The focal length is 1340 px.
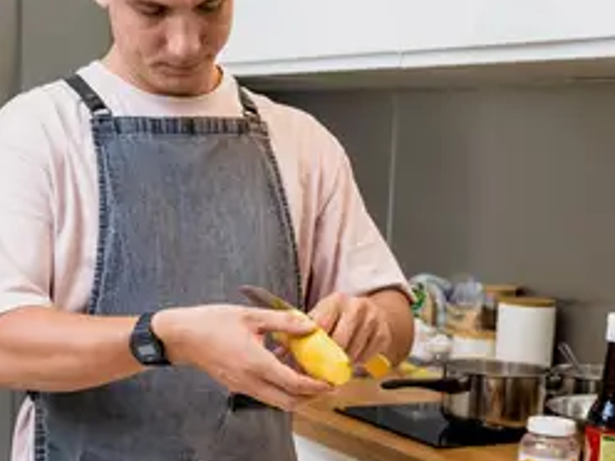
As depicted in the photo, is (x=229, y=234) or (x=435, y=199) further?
(x=435, y=199)

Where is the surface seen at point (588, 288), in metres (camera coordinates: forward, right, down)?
(2.48, 0.50, 0.11)

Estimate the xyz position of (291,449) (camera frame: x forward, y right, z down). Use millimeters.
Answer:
(1769, -21, 291)

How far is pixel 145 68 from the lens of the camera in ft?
5.39

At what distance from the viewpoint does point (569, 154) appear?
2503 mm

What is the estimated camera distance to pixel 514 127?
2.63 m

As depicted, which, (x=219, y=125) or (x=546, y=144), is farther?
(x=546, y=144)

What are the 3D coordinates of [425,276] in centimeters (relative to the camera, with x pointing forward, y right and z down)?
(281, 24, 10)

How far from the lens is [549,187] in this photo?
2555 millimetres

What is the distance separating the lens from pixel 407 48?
2.20 meters

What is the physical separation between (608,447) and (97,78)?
2.54 ft

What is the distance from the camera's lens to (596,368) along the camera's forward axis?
2.38m

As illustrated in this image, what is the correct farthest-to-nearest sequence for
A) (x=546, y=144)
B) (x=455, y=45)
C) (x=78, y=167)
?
(x=546, y=144) > (x=455, y=45) > (x=78, y=167)

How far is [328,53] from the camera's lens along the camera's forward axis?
239cm

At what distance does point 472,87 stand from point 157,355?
1.47m

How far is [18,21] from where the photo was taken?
3086mm

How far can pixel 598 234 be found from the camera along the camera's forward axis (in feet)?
8.05

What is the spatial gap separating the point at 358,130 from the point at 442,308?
0.51m

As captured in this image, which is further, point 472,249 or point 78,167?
point 472,249

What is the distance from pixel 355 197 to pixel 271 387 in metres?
0.50

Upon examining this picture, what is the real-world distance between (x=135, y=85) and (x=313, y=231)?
0.31m

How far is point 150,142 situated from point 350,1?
0.77 meters

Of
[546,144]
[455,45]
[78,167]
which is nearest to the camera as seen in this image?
[78,167]
